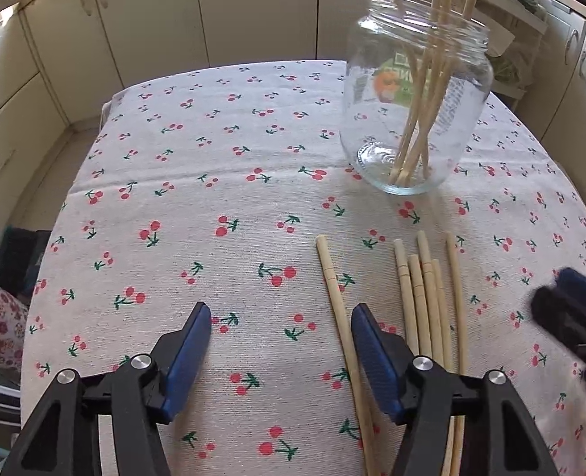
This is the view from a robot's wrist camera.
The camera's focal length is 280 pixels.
**Question:** Depth of the spot at pixel x=423, y=201 from the viewer (cm)?
**Answer:** The distance between the lens and the spot at pixel x=423, y=201 is 17.0 cm.

**Question:** camera to the spot at pixel x=330, y=437 distance pls
(Unit: cm)
**Answer:** The z-distance from the camera to the spot at pixel x=330, y=437 is 9.5 cm.

**Question:** Let me know the depth of the spot at pixel x=434, y=224. (Unit: cm)
**Answer:** The camera sees the spot at pixel x=434, y=224 at a depth of 16.0 cm.

**Question:** Which of the spot at pixel x=279, y=412 and the spot at pixel x=488, y=133 is at the front, depth-wise?
**Answer:** For the spot at pixel x=279, y=412 versus the spot at pixel x=488, y=133, closer to the camera is the spot at pixel x=279, y=412.

**Question:** Need to know the nearer one: the spot at pixel x=232, y=197 or the spot at pixel x=459, y=50.
**Answer:** Between the spot at pixel x=232, y=197 and the spot at pixel x=459, y=50, the one closer to the camera is the spot at pixel x=459, y=50.

